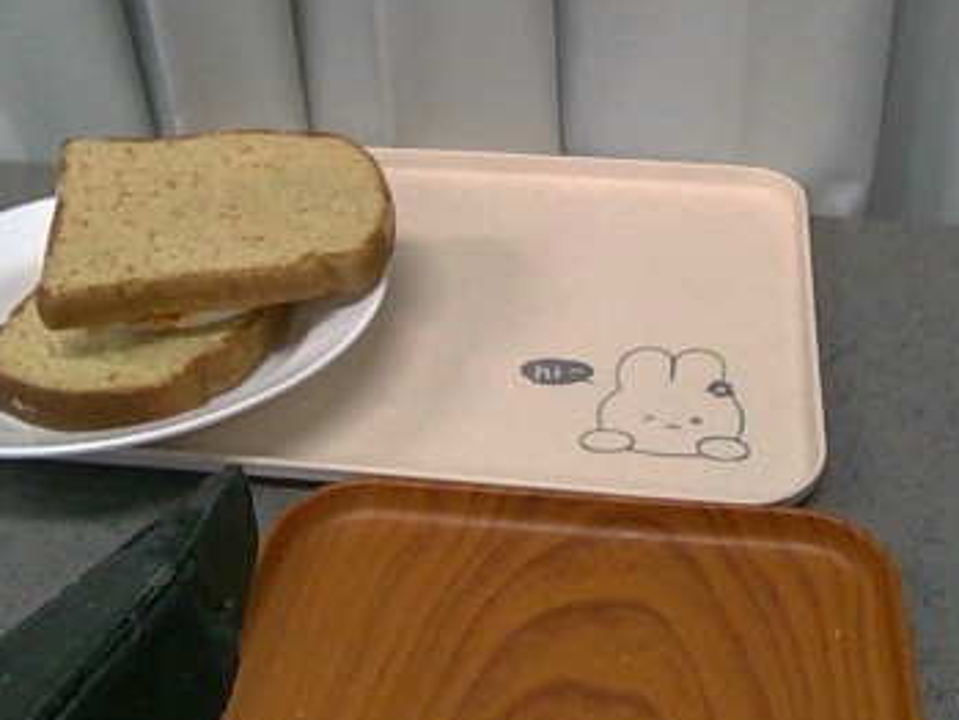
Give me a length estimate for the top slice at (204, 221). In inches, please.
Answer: 5.4
